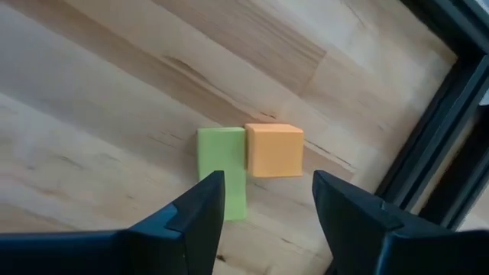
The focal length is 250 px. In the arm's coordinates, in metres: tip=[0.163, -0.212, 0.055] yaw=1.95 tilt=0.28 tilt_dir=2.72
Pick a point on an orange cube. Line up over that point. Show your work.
Orange cube: at (274, 150)
Going straight down, the gripper lands at: (254, 159)
Offset right in the picture ≈ 0.013 m
Offset up in the picture ≈ 0.005 m
Picture right, in the arm's axes = (cos(yaw), sin(yaw)) = (cos(1.95), sin(1.95)) = (-0.370, 0.929)
Picture up, in the arm's axes = (-sin(yaw), cos(yaw)) = (-0.929, -0.370)
Move = offset right × picture right + offset up × picture up = 0.013 × (-0.370, 0.929) + 0.005 × (-0.929, -0.370) = (-0.009, 0.010) m
New position = tip + move = (0.163, -0.212) + (-0.009, 0.010) = (0.154, -0.202) m
Length of the move = √((-0.009)² + 0.010²) = 0.013 m
Already lined up (within 0.02 m)? 0.013 < 0.02, so yes
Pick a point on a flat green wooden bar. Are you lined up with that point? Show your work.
Flat green wooden bar: at (222, 150)
Going straight down, the gripper lands at: (254, 159)
Offset right in the picture ≈ -0.017 m
Offset up in the picture ≈ 0.001 m
Picture right, in the arm's axes = (cos(yaw), sin(yaw)) = (cos(1.95), sin(1.95)) = (-0.370, 0.929)
Picture up, in the arm's axes = (-sin(yaw), cos(yaw)) = (-0.929, -0.370)
Move = offset right × picture right + offset up × picture up = -0.017 × (-0.370, 0.929) + 0.001 × (-0.929, -0.370) = (0.005, -0.016) m
New position = tip + move = (0.163, -0.212) + (0.005, -0.016) = (0.168, -0.228) m
Length of the move = √(0.005² + (-0.016)²) = 0.017 m
Lined up (within 0.02 m)? 0.017 < 0.02, so yes
